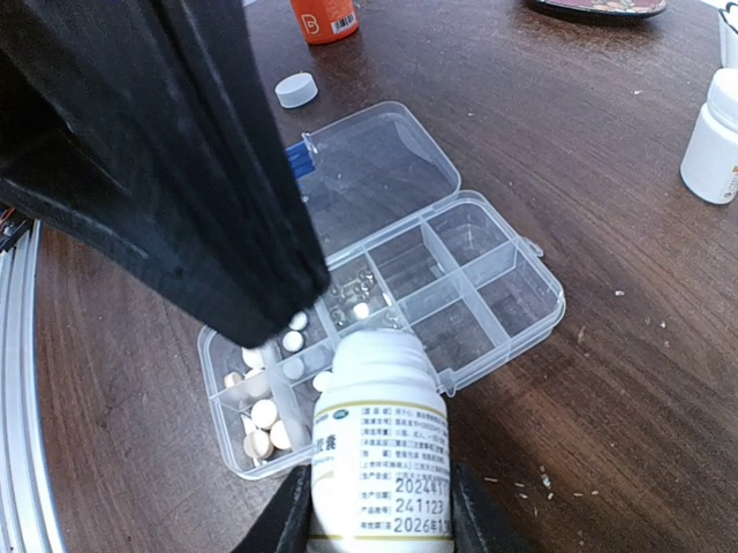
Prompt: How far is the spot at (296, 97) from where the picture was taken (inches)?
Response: 9.9 in.

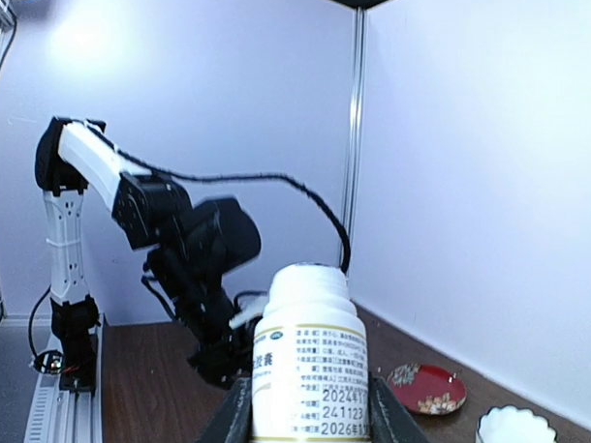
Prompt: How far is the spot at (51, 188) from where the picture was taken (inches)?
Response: 16.1 in.

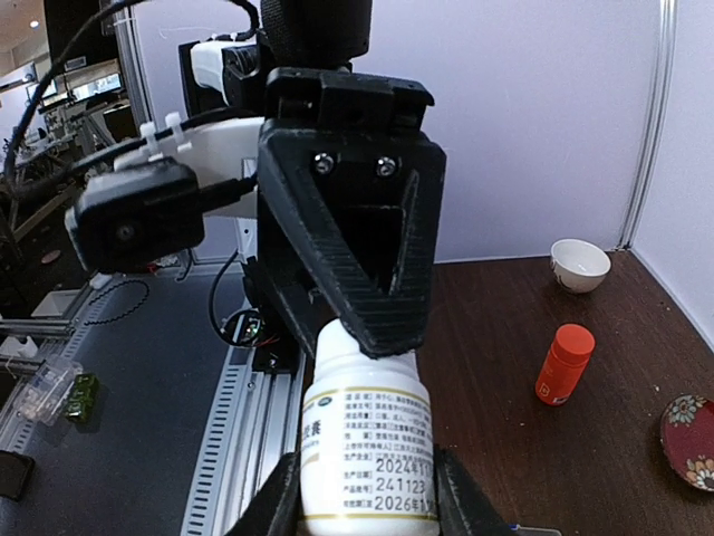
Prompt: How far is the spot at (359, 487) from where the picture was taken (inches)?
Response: 2.5 in.

